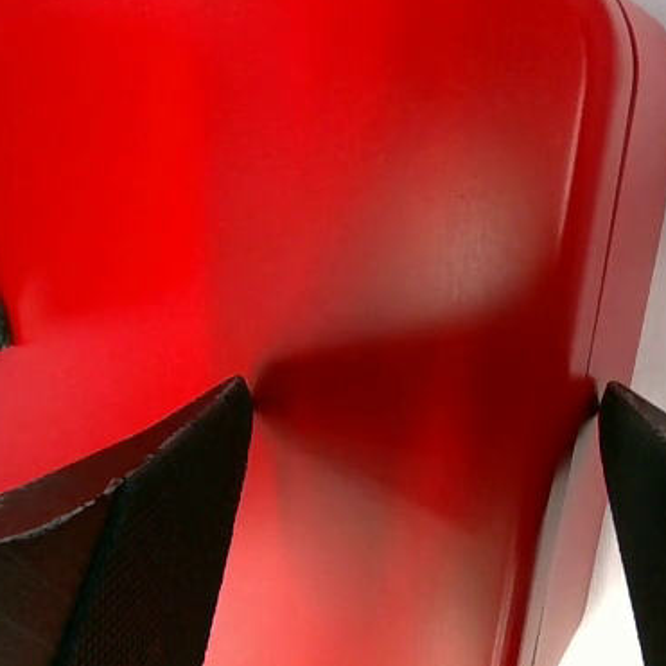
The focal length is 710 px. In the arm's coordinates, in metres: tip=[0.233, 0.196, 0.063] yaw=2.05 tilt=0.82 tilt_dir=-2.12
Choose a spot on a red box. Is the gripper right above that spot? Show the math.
Red box: at (352, 171)
Spot straight below the gripper: (423, 403)
Offset right in the image ≈ -0.006 m
Offset up in the image ≈ 0.048 m
Image right, in the arm's axes = (cos(yaw), sin(yaw)) = (cos(2.05), sin(2.05)) = (-0.461, 0.887)
Image up, in the arm's axes = (-sin(yaw), cos(yaw)) = (-0.887, -0.461)
Move = offset right · image right + offset up · image up = -0.006 · (-0.461, 0.887) + 0.048 · (-0.887, -0.461) = (-0.040, -0.027) m
Goal = tip + move = (0.233, 0.196) + (-0.040, -0.027) = (0.193, 0.169) m
Length of the move = √((-0.040)² + (-0.027)²) = 0.048 m
Lined up (within 0.02 m)? 0.048 ≥ 0.02, so no
